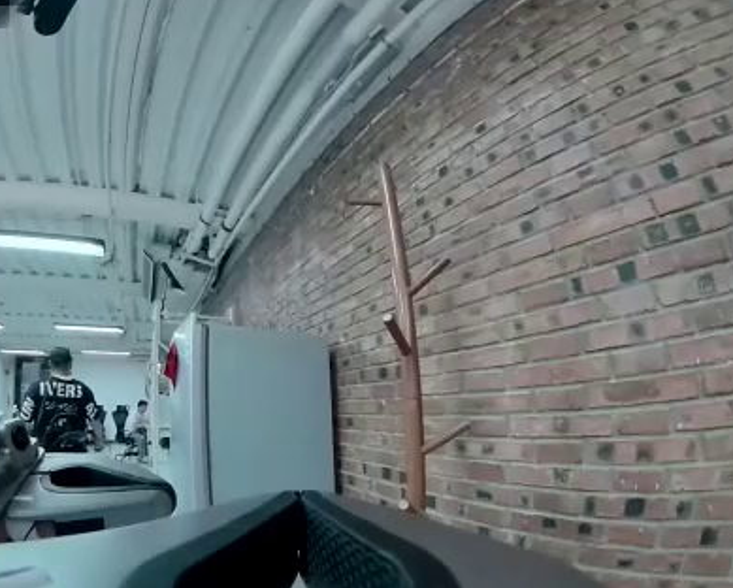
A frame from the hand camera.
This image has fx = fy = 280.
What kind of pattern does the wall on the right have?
It has rows of reddish-brown bricks with scattered dark patches and pale mortar lines.

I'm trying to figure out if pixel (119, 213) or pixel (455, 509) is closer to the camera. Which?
pixel (455, 509)

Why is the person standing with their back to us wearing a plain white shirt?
The shirt is black with white lettering.

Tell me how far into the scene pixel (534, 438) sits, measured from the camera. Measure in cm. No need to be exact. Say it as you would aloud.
fifty-eight centimetres

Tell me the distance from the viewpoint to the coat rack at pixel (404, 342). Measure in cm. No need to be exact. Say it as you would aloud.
forty-eight centimetres

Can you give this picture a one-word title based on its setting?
Workshop

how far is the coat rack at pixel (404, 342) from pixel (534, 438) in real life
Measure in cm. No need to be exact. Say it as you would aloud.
forty-three centimetres

